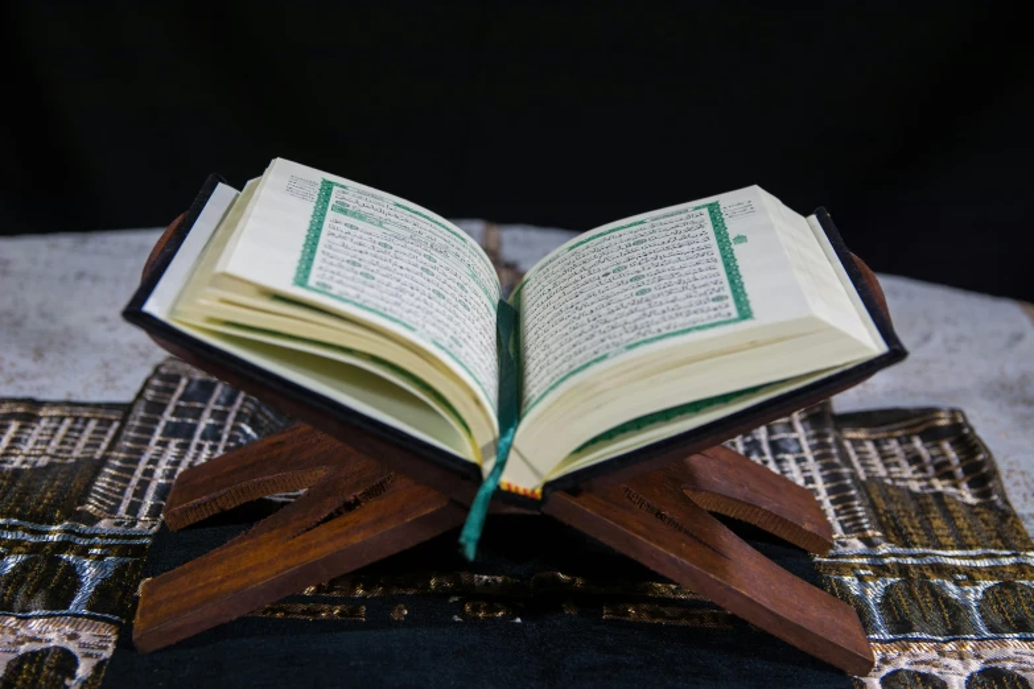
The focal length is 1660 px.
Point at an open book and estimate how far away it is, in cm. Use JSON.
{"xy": [534, 345], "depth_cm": 59.0}
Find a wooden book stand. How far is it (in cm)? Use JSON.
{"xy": [435, 500], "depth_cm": 57.5}
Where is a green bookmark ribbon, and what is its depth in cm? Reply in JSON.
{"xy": [505, 426], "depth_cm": 55.6}
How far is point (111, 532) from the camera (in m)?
0.651
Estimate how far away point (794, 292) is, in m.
0.555
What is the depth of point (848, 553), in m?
0.666
